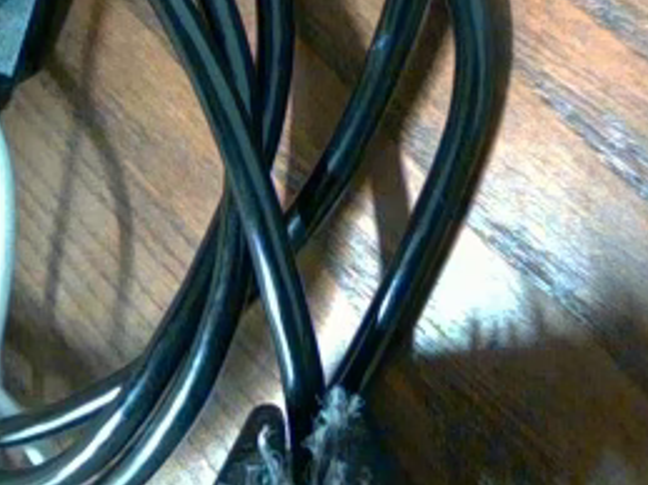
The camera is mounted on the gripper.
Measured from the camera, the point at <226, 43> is 9.6 cm away.
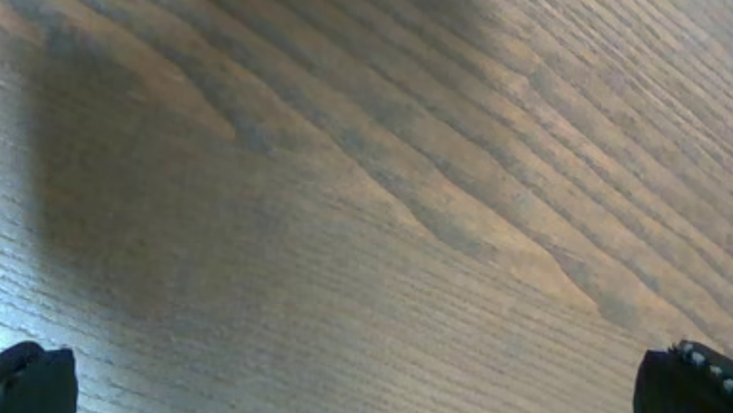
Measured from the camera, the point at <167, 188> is 18.4 cm away.
